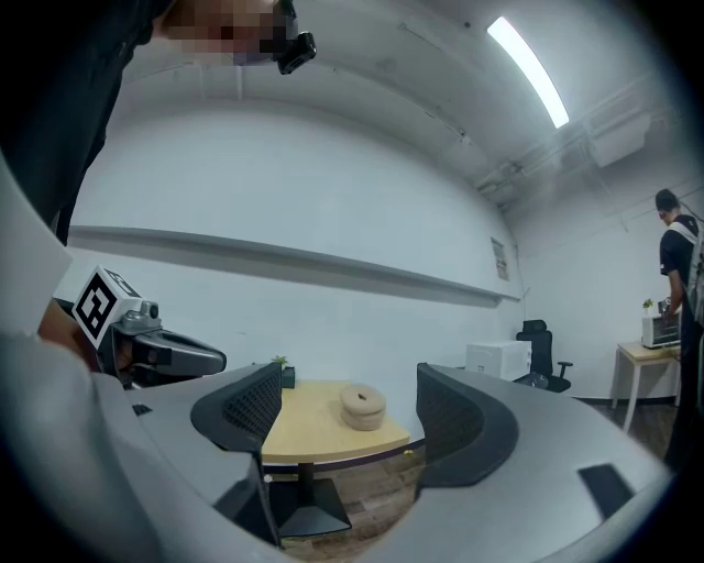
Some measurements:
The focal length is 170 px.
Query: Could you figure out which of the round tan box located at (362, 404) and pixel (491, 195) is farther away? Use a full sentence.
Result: Of the round tan box located at (362, 404) and pixel (491, 195), the more remote from the camera is pixel (491, 195).
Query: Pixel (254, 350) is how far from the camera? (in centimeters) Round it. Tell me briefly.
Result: The camera is separated from pixel (254, 350) by 82 cm.
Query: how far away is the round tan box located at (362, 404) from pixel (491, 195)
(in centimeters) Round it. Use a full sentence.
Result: The round tan box located at (362, 404) lies at a distance from pixel (491, 195) of about 296 cm.
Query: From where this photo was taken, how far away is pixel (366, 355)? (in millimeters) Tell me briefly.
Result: Looking through the camera, pixel (366, 355) is about 1024 mm away.
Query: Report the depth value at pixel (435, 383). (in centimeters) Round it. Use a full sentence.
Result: From the viewpoint of this photo, pixel (435, 383) is 7 cm away.
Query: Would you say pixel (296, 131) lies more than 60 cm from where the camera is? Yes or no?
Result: Yes.
